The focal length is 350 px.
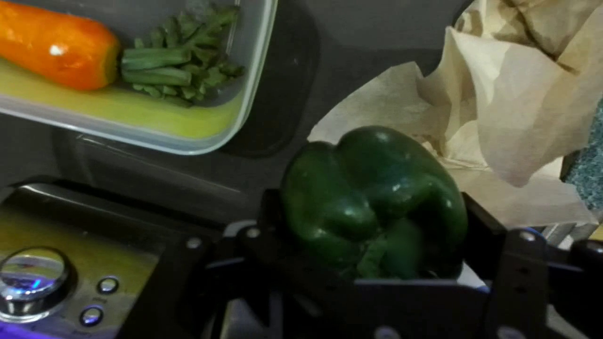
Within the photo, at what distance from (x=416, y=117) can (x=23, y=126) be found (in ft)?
0.921

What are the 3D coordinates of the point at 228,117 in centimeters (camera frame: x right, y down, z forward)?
(-4.4, -3.1, 20.5)

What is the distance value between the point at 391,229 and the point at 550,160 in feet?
0.287

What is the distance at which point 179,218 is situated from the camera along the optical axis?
0.274m

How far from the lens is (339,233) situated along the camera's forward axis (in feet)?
0.402

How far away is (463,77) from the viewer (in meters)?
0.171

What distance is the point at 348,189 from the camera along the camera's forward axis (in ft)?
0.414

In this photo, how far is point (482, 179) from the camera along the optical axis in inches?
9.46

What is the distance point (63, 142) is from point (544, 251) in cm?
29.7

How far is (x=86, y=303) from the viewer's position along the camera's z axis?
19.1 cm

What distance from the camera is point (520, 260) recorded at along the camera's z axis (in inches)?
3.85

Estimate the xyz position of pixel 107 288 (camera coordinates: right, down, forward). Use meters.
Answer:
(-0.113, 0.069, 0.201)

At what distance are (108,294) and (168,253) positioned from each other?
0.127m

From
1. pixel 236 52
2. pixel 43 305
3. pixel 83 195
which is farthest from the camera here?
pixel 83 195

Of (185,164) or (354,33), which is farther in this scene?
(185,164)

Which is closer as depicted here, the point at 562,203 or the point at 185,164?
the point at 562,203

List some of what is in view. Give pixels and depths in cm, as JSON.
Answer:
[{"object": "green pepper", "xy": [377, 174], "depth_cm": 12.7}, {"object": "yellow lunchbox", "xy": [207, 126], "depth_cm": 20.5}]

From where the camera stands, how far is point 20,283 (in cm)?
17.8
